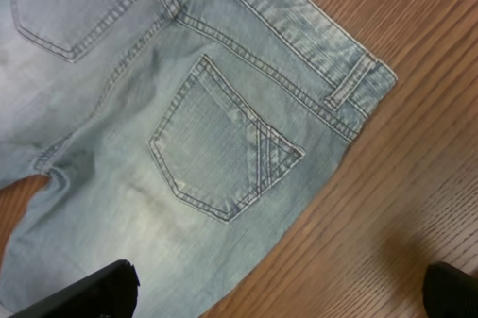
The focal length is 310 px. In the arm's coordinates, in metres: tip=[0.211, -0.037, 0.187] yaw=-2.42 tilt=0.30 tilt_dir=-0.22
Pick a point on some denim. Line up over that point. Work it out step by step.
Denim: at (184, 105)
Spot straight below the gripper: (318, 164)
Gap right in the picture ≈ -0.134 m
Gap up in the picture ≈ 0.053 m
Picture right, in the arm's axes = (cos(yaw), sin(yaw)) = (cos(-2.42), sin(-2.42)) = (-0.751, -0.661)
Picture up, in the arm's axes = (-sin(yaw), cos(yaw)) = (0.661, -0.751)
Move = gap right * picture right + gap up * picture up = -0.134 * (-0.751, -0.661) + 0.053 * (0.661, -0.751) = (0.136, 0.049) m
Target = tip + move = (0.211, -0.037) + (0.136, 0.049) = (0.347, 0.012) m
Distance to move = sqrt(0.136^2 + 0.049^2) = 0.145 m
Lined up before the move (within 0.02 m)? 0.145 >= 0.02, so no
